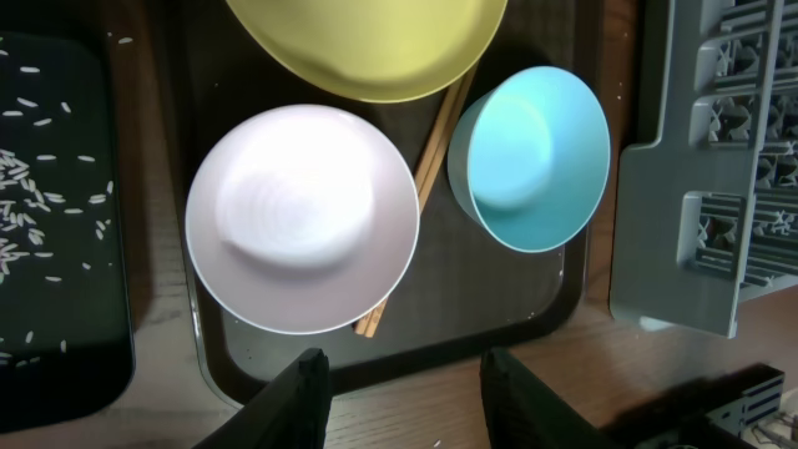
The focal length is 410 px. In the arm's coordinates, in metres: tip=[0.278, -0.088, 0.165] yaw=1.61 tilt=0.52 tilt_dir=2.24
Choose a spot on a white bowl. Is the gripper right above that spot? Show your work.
White bowl: at (303, 206)
Going straight down, the gripper lands at: (284, 238)
Gap right in the image ≈ 0.012 m
Gap up in the image ≈ 0.020 m
Image right, in the arm's axes = (cos(yaw), sin(yaw)) = (cos(1.61), sin(1.61)) = (-0.039, 0.999)
Image up, in the arm's axes = (-sin(yaw), cos(yaw)) = (-0.999, -0.039)
Move = gap right * image right + gap up * image up = 0.012 * (-0.039, 0.999) + 0.020 * (-0.999, -0.039) = (-0.020, 0.011) m
Target = tip + move = (0.278, -0.088) + (-0.020, 0.011) = (0.258, -0.077) m
Length of the move = sqrt((-0.020)^2 + 0.011^2) = 0.023 m
Lined up (within 0.02 m)? 0.023 >= 0.02, so no
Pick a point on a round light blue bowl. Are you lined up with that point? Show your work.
Round light blue bowl: at (530, 139)
Going straight down, the gripper lands at: (284, 238)
Gap right in the image ≈ 0.185 m
Gap up in the image ≈ 0.065 m
Image right, in the arm's axes = (cos(yaw), sin(yaw)) = (cos(1.61), sin(1.61)) = (-0.039, 0.999)
Image up, in the arm's axes = (-sin(yaw), cos(yaw)) = (-0.999, -0.039)
Move = gap right * image right + gap up * image up = 0.185 * (-0.039, 0.999) + 0.065 * (-0.999, -0.039) = (-0.072, 0.182) m
Target = tip + move = (0.278, -0.088) + (-0.072, 0.182) = (0.206, 0.094) m
Length of the move = sqrt((-0.072)^2 + 0.182^2) = 0.196 m
Lined up (within 0.02 m)? 0.196 >= 0.02, so no
